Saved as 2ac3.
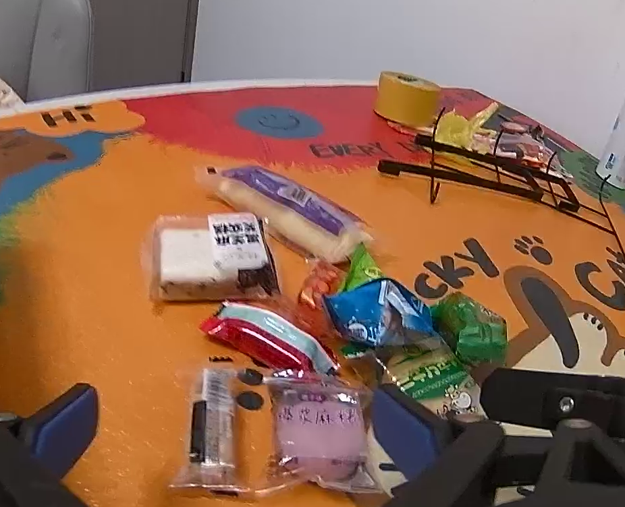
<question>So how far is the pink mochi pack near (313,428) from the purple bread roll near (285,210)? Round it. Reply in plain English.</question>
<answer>The segment joining the pink mochi pack near (313,428) and the purple bread roll near (285,210) has a length of 17 centimetres.</answer>
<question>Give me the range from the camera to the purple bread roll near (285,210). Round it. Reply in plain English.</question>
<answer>Relative to the camera, the purple bread roll near (285,210) sits at a depth of 34 centimetres.</answer>
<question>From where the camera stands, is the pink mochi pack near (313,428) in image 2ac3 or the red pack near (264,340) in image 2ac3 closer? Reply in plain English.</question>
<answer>Of the pink mochi pack near (313,428) in image 2ac3 and the red pack near (264,340) in image 2ac3, the camera is closer to the pink mochi pack.</answer>
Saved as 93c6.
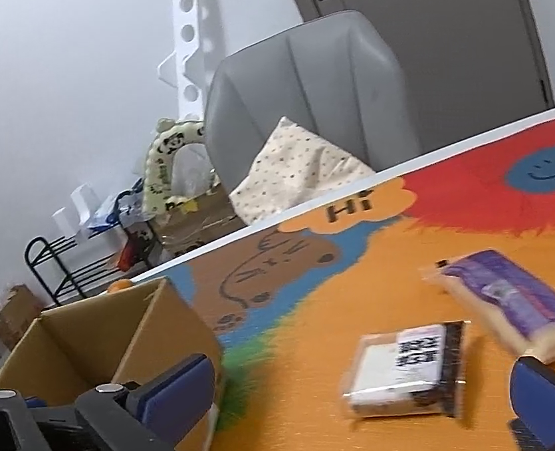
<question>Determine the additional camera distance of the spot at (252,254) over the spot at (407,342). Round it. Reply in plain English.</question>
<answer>How much farther the spot at (252,254) is than the spot at (407,342) from the camera: 27 centimetres.</answer>
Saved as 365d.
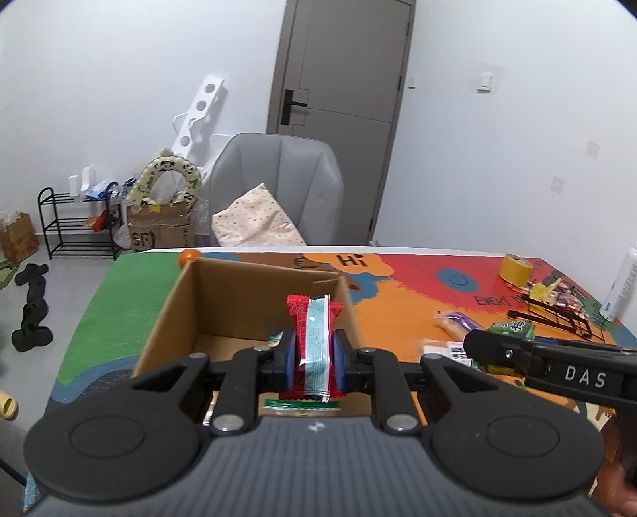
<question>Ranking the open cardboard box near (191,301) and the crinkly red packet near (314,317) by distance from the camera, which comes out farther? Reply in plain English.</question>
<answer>As for the open cardboard box near (191,301) and the crinkly red packet near (314,317), the farther away is the open cardboard box.</answer>
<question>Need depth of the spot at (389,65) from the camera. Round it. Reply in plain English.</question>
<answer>The z-distance from the camera to the spot at (389,65) is 166 centimetres.</answer>
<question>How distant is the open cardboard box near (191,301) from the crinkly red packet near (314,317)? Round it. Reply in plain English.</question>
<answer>The actual distance between the crinkly red packet near (314,317) and the open cardboard box near (191,301) is close to 18 centimetres.</answer>
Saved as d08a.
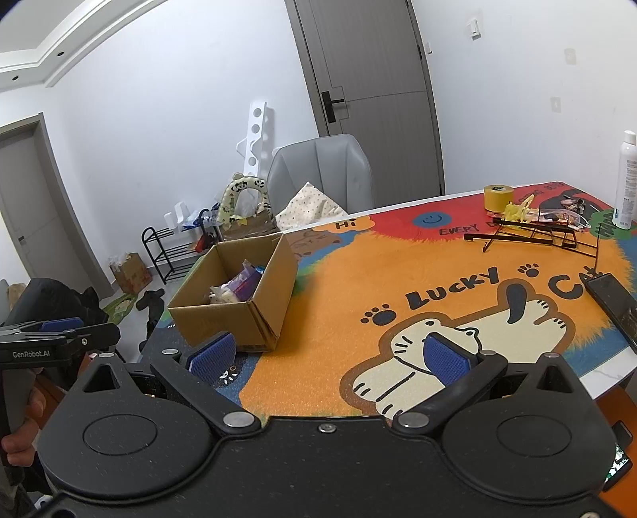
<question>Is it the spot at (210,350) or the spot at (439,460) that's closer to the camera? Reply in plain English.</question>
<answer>In the comparison between the spot at (210,350) and the spot at (439,460), the closer to the camera is the spot at (439,460).</answer>
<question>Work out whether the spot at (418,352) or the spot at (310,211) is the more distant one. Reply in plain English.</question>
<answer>Of the spot at (418,352) and the spot at (310,211), the one sitting further away is the spot at (310,211).</answer>
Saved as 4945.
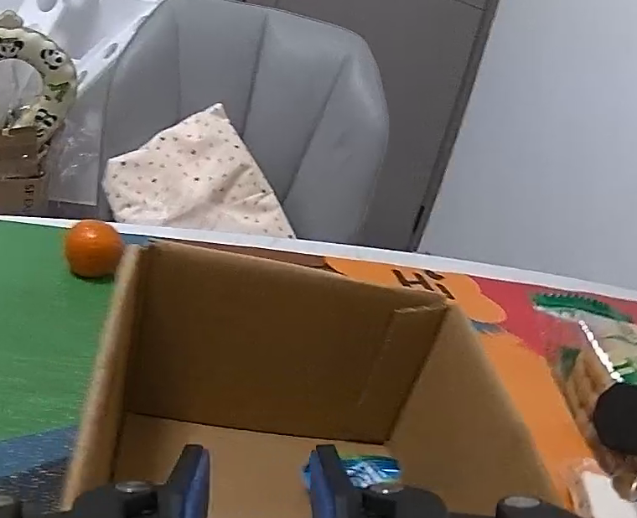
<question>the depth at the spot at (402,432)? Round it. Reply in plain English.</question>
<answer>Looking through the camera, the spot at (402,432) is about 32 centimetres away.</answer>
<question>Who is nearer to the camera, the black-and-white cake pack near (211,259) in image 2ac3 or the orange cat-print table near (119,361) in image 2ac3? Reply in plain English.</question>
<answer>Of the black-and-white cake pack near (211,259) in image 2ac3 and the orange cat-print table near (119,361) in image 2ac3, the camera is closer to the orange cat-print table.</answer>
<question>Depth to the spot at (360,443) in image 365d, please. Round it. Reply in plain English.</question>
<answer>The spot at (360,443) in image 365d sits 5 centimetres from the camera.</answer>
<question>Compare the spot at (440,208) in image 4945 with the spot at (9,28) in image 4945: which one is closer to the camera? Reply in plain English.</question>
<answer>Depth-wise, of the spot at (440,208) in image 4945 and the spot at (9,28) in image 4945, the nearer is the spot at (9,28) in image 4945.</answer>
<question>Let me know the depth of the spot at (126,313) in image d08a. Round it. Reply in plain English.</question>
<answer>The spot at (126,313) in image d08a appears at a camera distance of 211 centimetres.</answer>
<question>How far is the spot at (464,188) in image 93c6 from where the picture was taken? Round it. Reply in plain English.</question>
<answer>The distance between the camera and the spot at (464,188) in image 93c6 comes out to 47 centimetres.</answer>
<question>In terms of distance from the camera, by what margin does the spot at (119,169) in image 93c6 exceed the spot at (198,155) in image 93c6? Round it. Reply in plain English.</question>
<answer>The depth gap between the spot at (198,155) in image 93c6 and the farther spot at (119,169) in image 93c6 is 33 centimetres.</answer>
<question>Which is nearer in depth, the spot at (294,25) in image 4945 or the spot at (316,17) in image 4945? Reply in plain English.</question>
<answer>Of the spot at (294,25) in image 4945 and the spot at (316,17) in image 4945, the lower depth value goes to the spot at (294,25) in image 4945.</answer>
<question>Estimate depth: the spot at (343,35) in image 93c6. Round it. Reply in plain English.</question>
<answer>From the lens, the spot at (343,35) in image 93c6 is about 103 centimetres away.</answer>
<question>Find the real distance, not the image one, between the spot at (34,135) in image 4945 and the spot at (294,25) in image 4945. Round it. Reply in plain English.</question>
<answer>A straight line from the spot at (34,135) in image 4945 to the spot at (294,25) in image 4945 would be 83 centimetres long.</answer>
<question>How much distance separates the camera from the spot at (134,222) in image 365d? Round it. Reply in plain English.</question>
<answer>The spot at (134,222) in image 365d has a depth from the camera of 148 centimetres.</answer>
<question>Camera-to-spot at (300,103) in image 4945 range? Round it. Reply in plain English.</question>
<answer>The estimated depth of the spot at (300,103) in image 4945 from the camera is 107 centimetres.</answer>
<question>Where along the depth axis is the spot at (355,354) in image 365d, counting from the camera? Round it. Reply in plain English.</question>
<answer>The estimated depth of the spot at (355,354) in image 365d from the camera is 11 centimetres.</answer>
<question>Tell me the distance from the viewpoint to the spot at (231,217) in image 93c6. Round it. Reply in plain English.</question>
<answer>The spot at (231,217) in image 93c6 lies at roughly 189 centimetres from the camera.</answer>
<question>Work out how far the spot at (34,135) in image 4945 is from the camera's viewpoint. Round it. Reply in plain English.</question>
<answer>From the lens, the spot at (34,135) in image 4945 is about 151 centimetres away.</answer>
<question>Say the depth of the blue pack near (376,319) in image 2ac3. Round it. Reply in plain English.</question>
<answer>Along the camera's viewing axis, the blue pack near (376,319) in image 2ac3 is 24 centimetres out.</answer>
